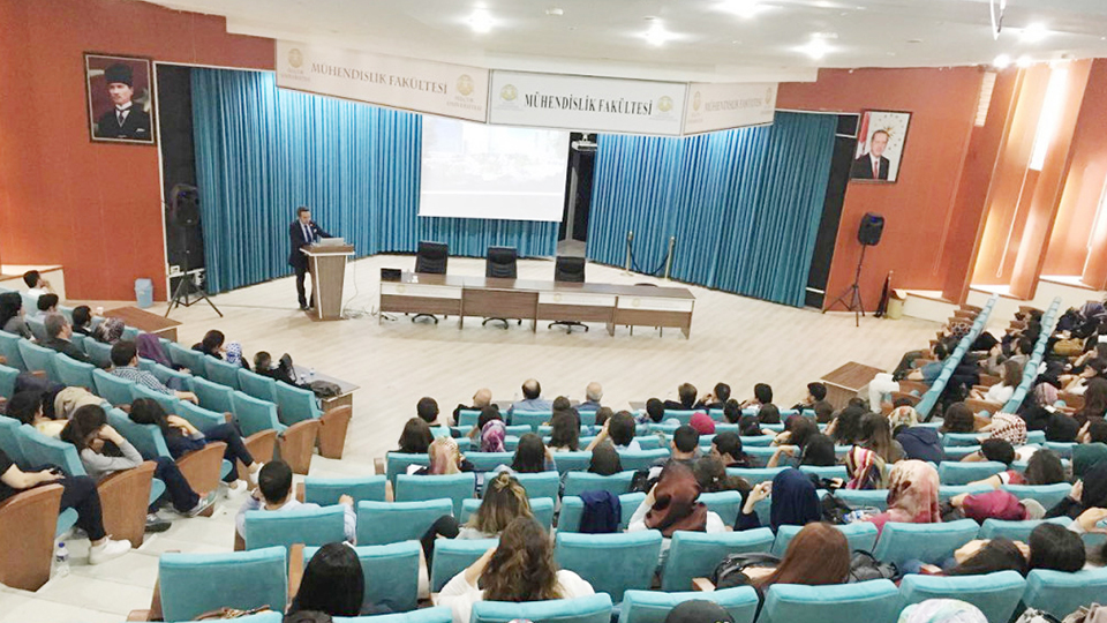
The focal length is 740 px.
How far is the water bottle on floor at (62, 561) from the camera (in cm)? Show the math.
Endpoints: (63, 541), (61, 577)
Real size ≈ 18.7 cm
Apparent size = sqrt((63 - 61)^2 + (577 - 541)^2) = 36 px
Depth = focal length * real size / apparent size = 740 * 18.7 / 36 = 384.4 cm
